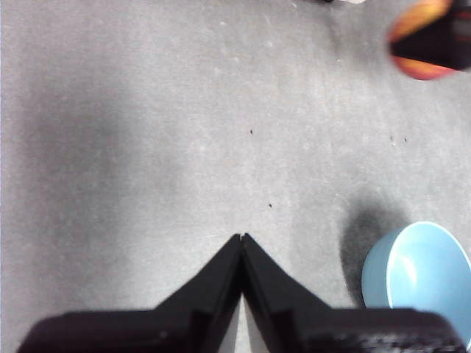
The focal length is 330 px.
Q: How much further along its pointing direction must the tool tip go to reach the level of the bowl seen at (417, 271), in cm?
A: 19.2 cm forward.
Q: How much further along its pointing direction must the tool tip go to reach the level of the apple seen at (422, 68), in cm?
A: 20.7 cm forward.
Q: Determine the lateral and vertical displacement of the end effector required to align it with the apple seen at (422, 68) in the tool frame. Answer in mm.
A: The gripper should go 159 mm right and 57 mm up.
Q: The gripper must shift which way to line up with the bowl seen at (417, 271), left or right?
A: Pretty sure it's right.
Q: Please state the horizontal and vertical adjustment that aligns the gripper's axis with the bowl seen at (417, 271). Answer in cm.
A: The in-plane displacement from the gripper axis to the bowl seen at (417, 271) amounts to 18.5 cm right and 14.7 cm down.
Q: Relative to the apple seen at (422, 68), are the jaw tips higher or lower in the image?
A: The jaw tips are lower in the image.
